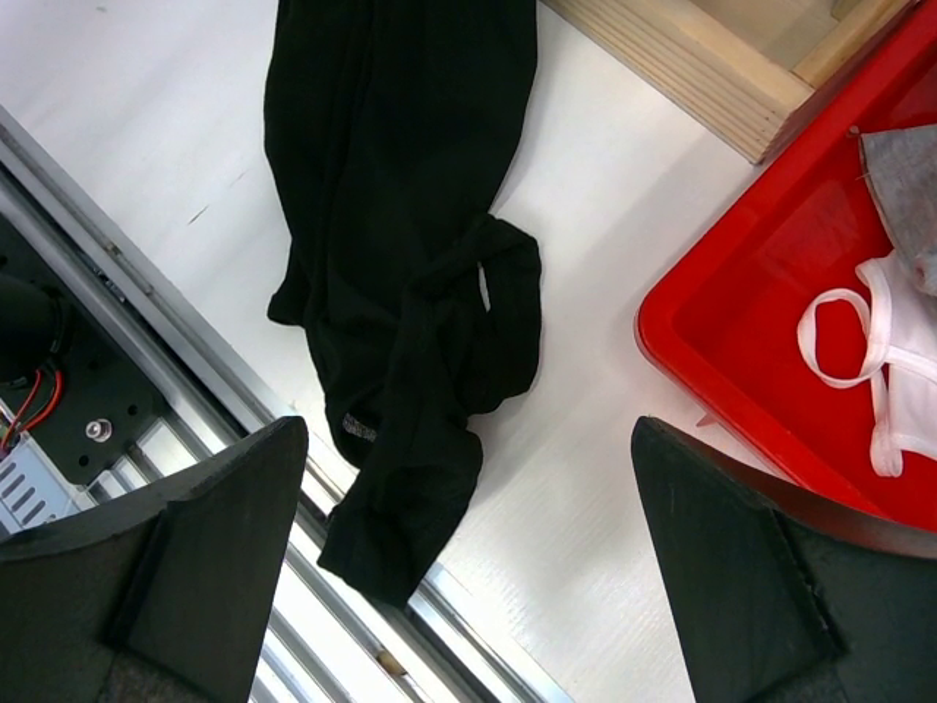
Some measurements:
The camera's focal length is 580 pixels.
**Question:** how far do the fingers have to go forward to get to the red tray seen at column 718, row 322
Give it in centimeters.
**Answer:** 12.8 centimeters or so.

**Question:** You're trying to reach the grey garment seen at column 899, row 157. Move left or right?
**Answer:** Right for the grey garment seen at column 899, row 157.

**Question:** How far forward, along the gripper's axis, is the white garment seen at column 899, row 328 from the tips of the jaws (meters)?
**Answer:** Looks like 0.108 meters.

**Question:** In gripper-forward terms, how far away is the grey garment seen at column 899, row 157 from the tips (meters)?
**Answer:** Around 0.193 meters to go.

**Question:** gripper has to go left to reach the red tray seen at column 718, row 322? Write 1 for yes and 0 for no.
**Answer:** 0

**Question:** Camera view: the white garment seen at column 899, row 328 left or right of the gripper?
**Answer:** I'm going with right.

